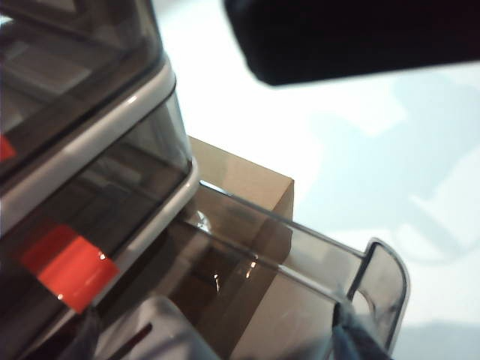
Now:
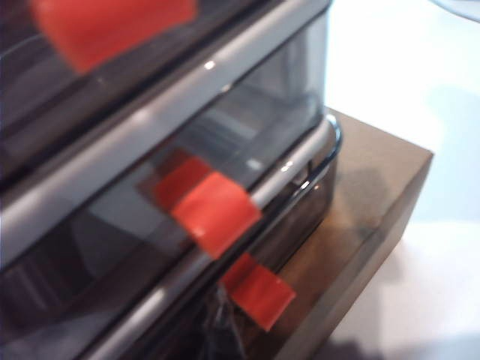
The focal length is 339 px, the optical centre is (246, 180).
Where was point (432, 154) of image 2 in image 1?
[293, 180]
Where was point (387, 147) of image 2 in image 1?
[258, 178]
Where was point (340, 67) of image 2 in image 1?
[234, 102]
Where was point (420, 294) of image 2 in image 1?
[306, 297]
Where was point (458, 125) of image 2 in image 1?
[331, 149]
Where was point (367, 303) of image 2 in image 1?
[264, 312]
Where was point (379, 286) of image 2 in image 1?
[273, 296]
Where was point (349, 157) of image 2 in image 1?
[228, 189]
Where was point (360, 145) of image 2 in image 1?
[237, 178]
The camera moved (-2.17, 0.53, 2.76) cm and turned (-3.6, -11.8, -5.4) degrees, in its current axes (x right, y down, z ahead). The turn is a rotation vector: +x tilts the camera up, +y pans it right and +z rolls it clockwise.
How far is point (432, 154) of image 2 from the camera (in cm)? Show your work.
Same point in image 1: (293, 180)
Lens distortion: small
Without the rotation = (293, 180) rotated by (3.6, 11.8, 5.4) degrees = (368, 166)
Shift in x = 368 - 432 = -64 px
Pixels from centre = 368 - 246 = 122 px
Depth = (focal length × move right - pixels from centre × move ahead) / shift = (339 × (-2.17) - 122 × 2.76) / (-64) = (-735.63 - 336.72) / (-64) = -1072.35 / (-64) = 16.8 cm
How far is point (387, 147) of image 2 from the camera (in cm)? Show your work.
Same point in image 1: (258, 178)
Lens distortion: small
Without the rotation = (258, 178) rotated by (3.6, 11.8, 5.4) degrees = (331, 161)
Shift in x = 331 - 387 = -56 px
Pixels from centre = 331 - 246 = 85 px
Depth = (focal length × move right - pixels from centre × move ahead) / shift = (339 × (-2.17) - 85 × 2.76) / (-56) = (-735.63 - 234.6) / (-56) = -970.23 / (-56) = 17.3 cm
